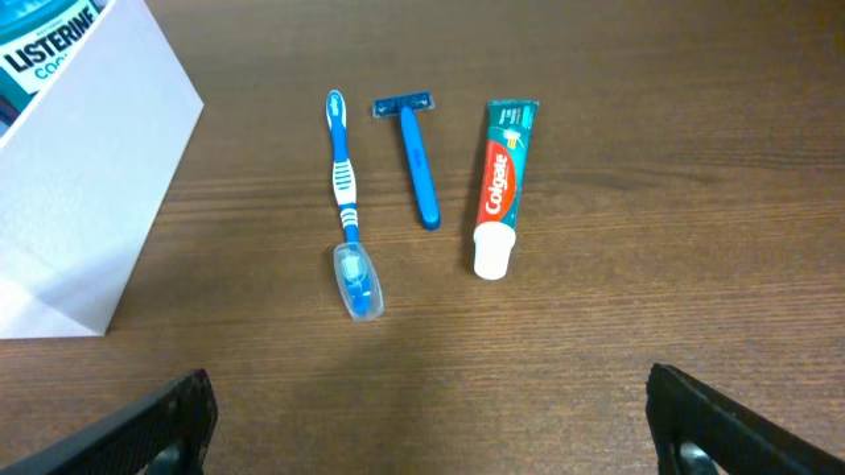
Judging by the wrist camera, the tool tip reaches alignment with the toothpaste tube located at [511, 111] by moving up.
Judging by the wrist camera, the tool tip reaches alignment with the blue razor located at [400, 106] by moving up.
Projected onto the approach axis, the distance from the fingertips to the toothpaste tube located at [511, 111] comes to 221mm.
